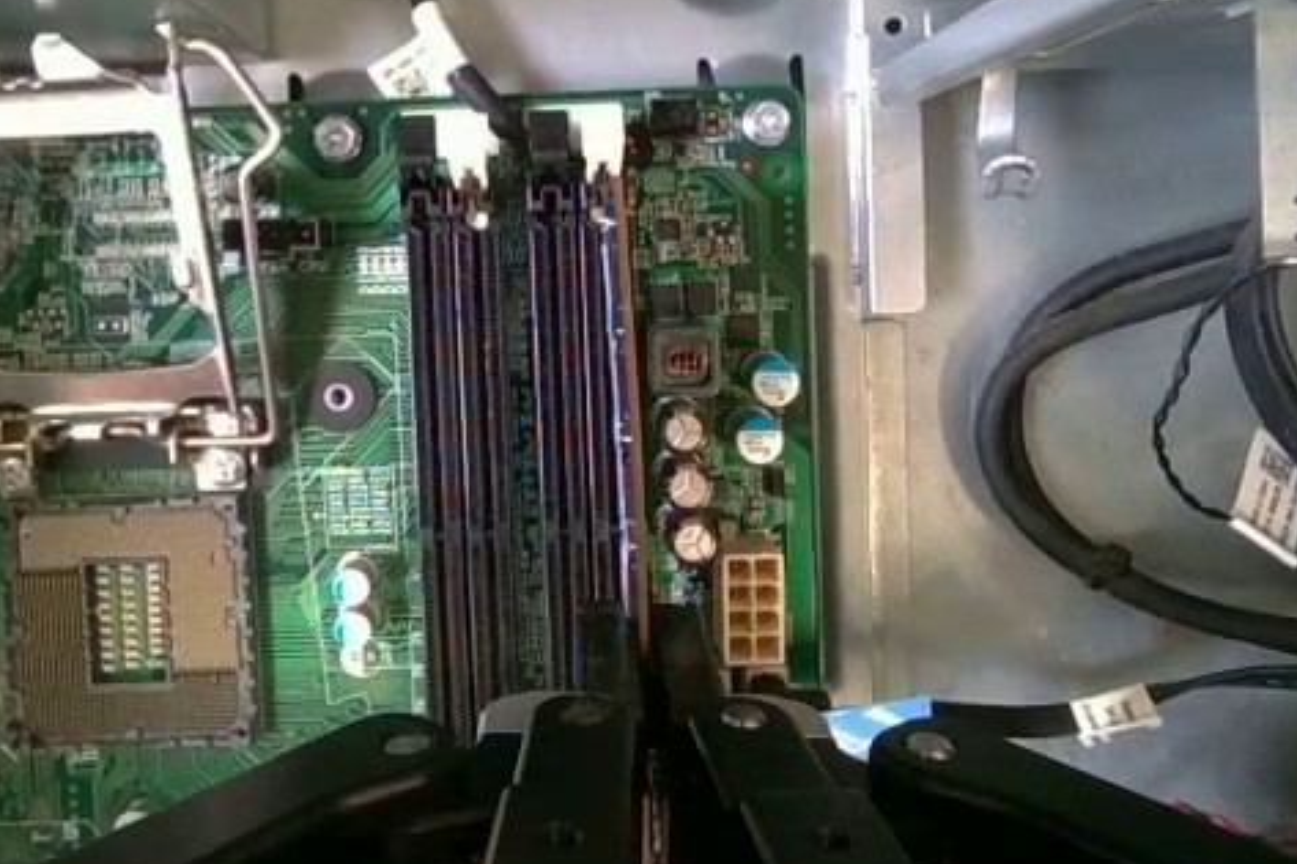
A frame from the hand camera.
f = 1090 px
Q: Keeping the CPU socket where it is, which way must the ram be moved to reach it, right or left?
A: left
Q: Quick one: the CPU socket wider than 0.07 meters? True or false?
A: false
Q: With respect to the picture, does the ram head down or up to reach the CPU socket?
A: down
